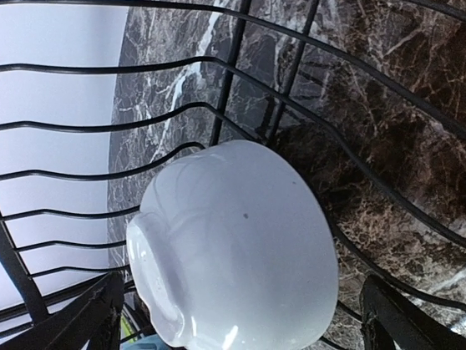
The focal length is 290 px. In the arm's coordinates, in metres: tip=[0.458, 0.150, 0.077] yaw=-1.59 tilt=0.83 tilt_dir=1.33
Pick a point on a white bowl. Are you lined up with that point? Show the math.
White bowl: pixel (231, 249)
Where the gripper would land if lowered straight down: (243, 295)
Gap right in the image ≈ 0.003 m
Gap up in the image ≈ 0.026 m
Image right, in the arm's axes = (cos(yaw), sin(yaw)) = (cos(-1.59), sin(-1.59)) = (-0.019, -1.000)
Image up, in the arm's axes = (-sin(yaw), cos(yaw)) = (1.000, -0.019)
Move = gap right · image right + gap up · image up = 0.003 · (-0.019, -1.000) + 0.026 · (1.000, -0.019) = (0.026, -0.003) m
Goal = tip + move = (0.458, 0.150) + (0.026, -0.003) = (0.484, 0.147) m
Distance to move = √(0.026² + (-0.003)²) = 0.026 m
Lined up (within 0.02 m)? 0.026 ≥ 0.02, so no
